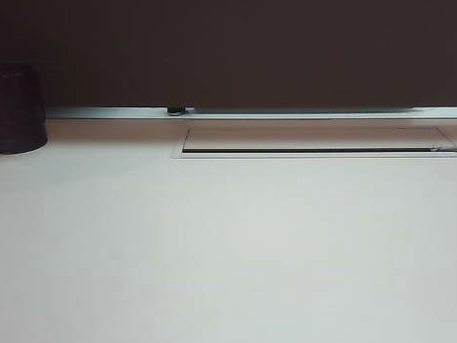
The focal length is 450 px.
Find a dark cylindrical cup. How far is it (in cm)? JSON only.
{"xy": [7, 90], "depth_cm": 55.6}
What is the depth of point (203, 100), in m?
0.699
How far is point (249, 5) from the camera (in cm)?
62.5
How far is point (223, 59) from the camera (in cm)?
66.5
